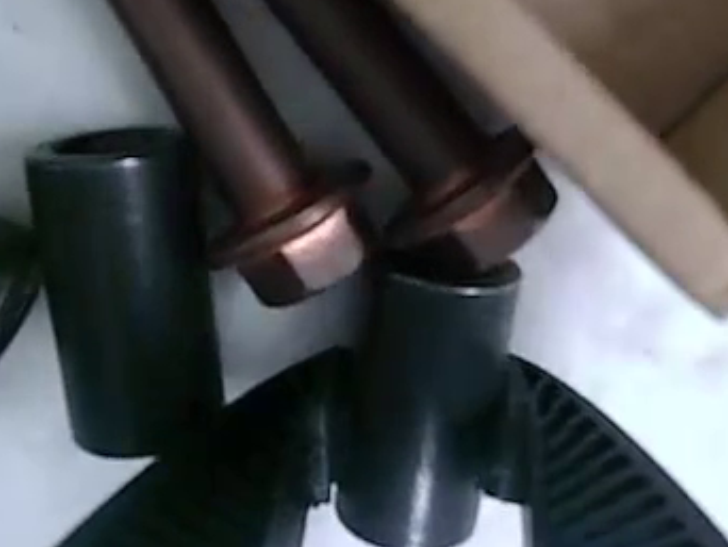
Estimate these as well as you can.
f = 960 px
Q1. Depth to point <92, 41>, please.
A1. The depth is 105mm.

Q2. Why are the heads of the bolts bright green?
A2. They are copper-brown, not green.

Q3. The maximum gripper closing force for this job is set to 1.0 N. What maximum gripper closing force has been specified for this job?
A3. The specified maximum gripper closing force is 1.0 N.

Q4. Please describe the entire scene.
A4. Two dark, hollow cylinders are visible over a pale surface, one at the left and one near the bottom centre, where black ribbed gripper parts flank it. Two copper-brown bolts with flanged hexagonal heads extend down from the top of the view. A tan, cardboard-like edge runs diagonally across the upper right.

Q5. Work out how far the black sleeve seen at <420, 462> is from the camera's viewpoint.
A5. The camera is 108mm from the black sleeve seen at <420, 462>.

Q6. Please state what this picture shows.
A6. The picture shows two flanged hex-head bolts and two dark cylindrical sleeves on a pale surface, with a cardboard-like edge at the upper right and black gripper parts at the bottom.

